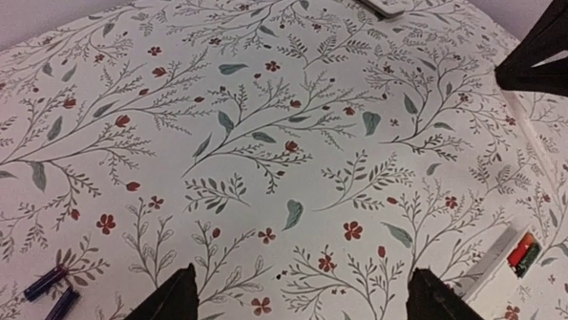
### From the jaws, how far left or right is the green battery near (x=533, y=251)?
right by 20.9 centimeters

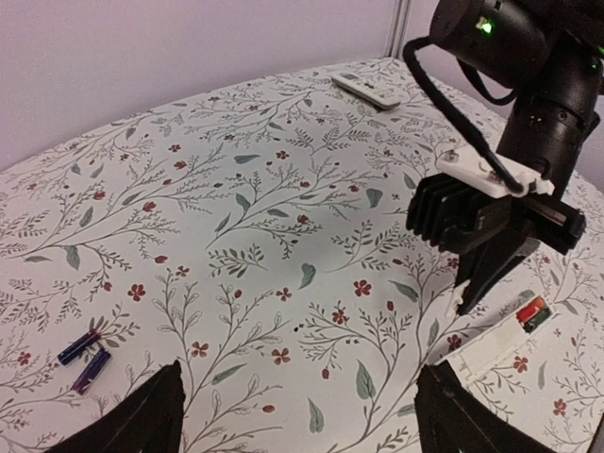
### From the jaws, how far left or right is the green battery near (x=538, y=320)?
right by 22.0 centimeters

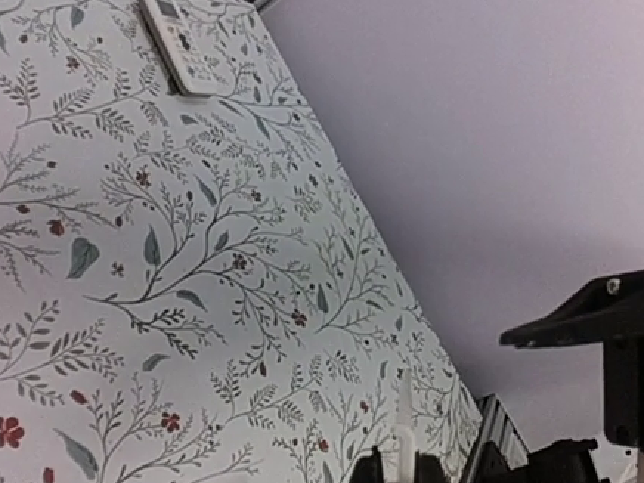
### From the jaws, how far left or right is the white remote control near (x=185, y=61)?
left by 20.1 centimeters

